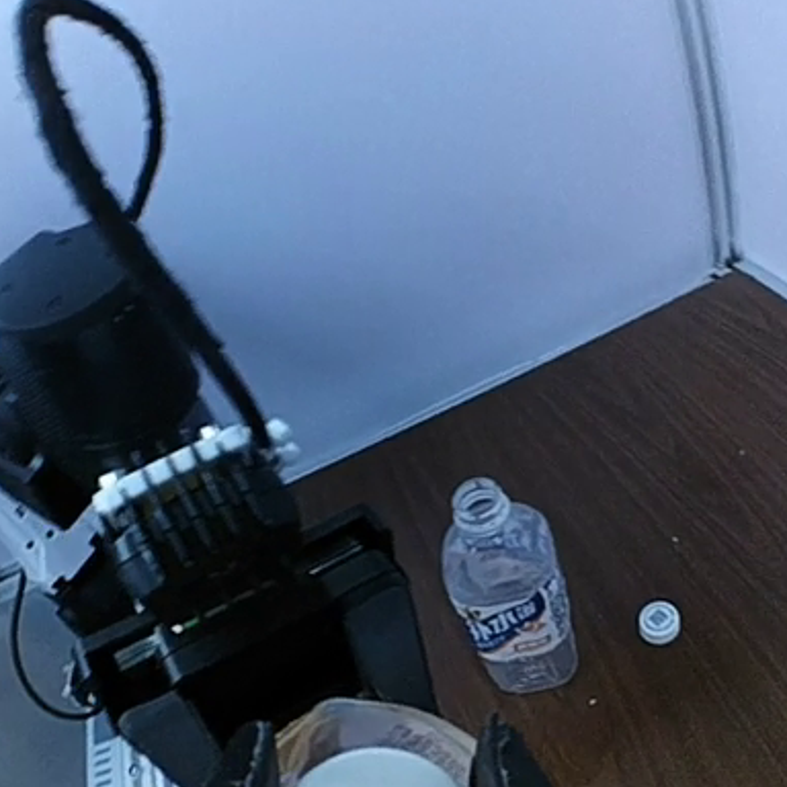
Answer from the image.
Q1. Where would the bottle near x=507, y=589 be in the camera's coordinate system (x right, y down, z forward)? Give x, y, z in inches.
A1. (3.2, 4.4, 14.8)

